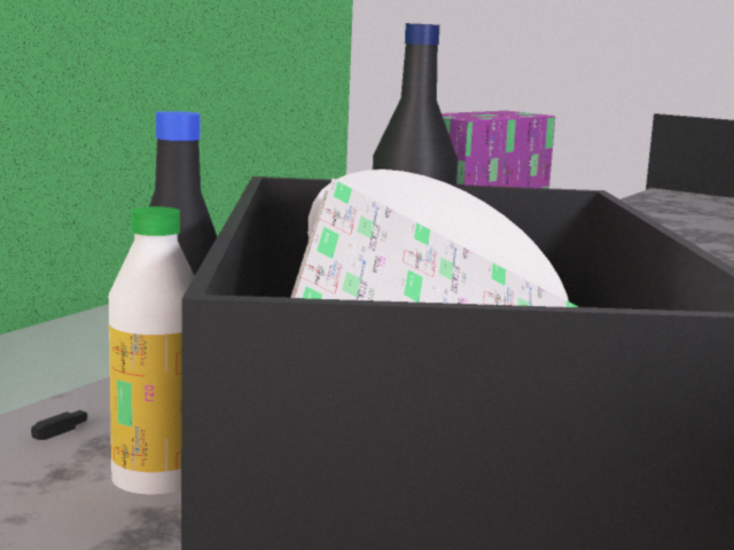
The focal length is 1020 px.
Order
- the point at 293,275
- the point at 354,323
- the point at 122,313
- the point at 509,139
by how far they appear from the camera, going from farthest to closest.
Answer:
the point at 509,139, the point at 293,275, the point at 122,313, the point at 354,323

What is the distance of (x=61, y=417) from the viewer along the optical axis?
2.426 ft

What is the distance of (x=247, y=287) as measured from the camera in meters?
0.730

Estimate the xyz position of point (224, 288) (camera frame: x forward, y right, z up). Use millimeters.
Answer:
(569, -79, -7)

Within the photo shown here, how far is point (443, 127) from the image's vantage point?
0.885 metres

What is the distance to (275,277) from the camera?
2.846 ft

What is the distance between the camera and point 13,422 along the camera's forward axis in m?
0.760

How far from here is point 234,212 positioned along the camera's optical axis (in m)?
0.686

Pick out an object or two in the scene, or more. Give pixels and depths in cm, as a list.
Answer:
- bottle (148, 355): 63.1 cm
- plug (57, 424): 73.4 cm

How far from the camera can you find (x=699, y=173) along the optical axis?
6.816 feet

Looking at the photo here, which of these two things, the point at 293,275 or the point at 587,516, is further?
the point at 293,275

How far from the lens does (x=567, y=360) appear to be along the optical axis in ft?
1.572

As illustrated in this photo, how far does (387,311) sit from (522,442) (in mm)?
93

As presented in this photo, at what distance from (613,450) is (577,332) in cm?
6.3

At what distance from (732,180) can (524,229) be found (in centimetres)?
133.6

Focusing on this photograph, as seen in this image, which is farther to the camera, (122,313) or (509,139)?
(509,139)

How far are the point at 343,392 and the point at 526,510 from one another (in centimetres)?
10.9

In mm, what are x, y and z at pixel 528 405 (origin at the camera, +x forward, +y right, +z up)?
(484, 77, -62)
